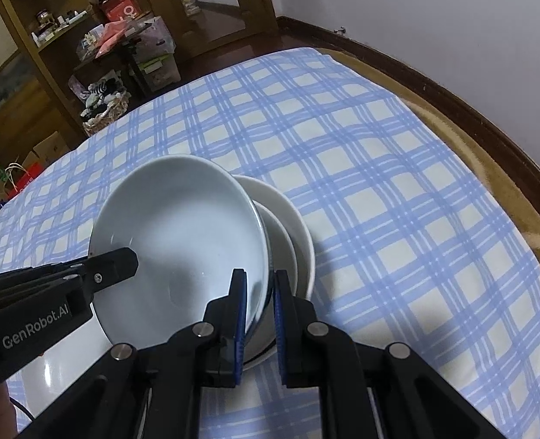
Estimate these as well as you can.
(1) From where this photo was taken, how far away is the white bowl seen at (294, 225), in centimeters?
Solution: 15.1 cm from the camera.
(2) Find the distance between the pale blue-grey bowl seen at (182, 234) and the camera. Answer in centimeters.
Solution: Estimated at 15.5 cm.
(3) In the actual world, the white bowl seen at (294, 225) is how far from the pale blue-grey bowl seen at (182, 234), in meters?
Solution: I'd say 0.067 m.
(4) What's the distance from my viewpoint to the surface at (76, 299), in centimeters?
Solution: It's roughly 8.0 cm from the lens.
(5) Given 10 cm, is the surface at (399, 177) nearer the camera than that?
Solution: No.
